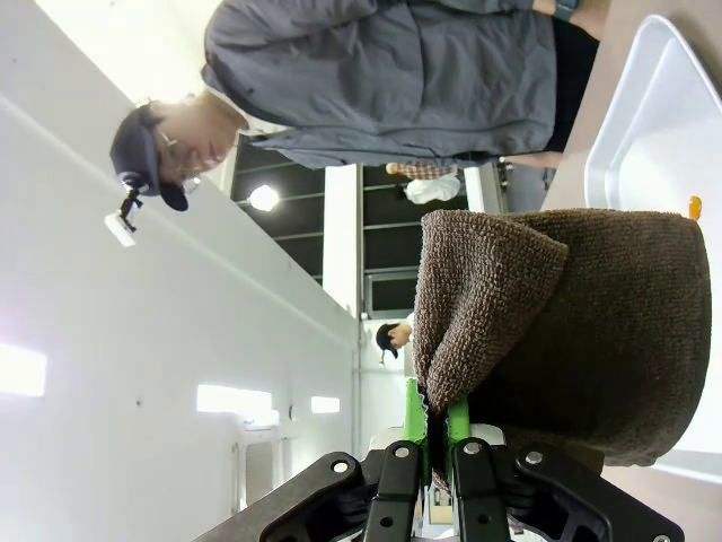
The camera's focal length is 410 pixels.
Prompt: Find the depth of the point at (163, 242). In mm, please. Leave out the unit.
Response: 2246

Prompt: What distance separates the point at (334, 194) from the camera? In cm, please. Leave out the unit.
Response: 669.4

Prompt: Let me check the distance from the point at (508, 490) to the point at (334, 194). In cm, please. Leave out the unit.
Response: 678.9

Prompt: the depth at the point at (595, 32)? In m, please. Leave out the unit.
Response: 0.432

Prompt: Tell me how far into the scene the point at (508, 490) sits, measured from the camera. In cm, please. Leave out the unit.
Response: 8.6

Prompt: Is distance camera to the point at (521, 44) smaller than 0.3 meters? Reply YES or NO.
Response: NO

